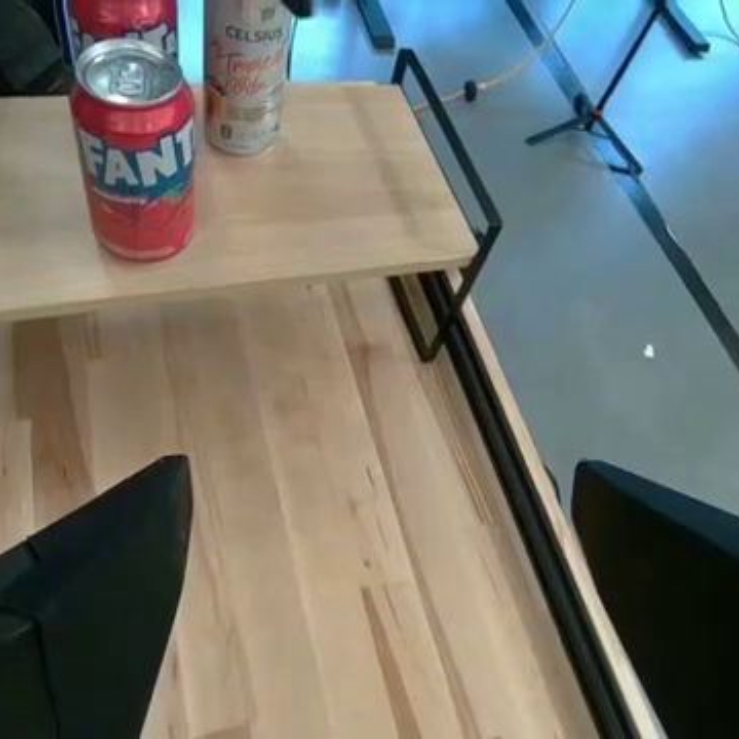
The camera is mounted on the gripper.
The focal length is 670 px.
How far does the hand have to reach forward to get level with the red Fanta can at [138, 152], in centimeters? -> ~27.5 cm
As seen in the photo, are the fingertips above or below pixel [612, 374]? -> Below
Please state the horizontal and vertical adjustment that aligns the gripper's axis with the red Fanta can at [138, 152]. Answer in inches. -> Left 4.6 in, then up 1.6 in
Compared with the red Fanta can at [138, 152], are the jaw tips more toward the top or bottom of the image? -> Bottom
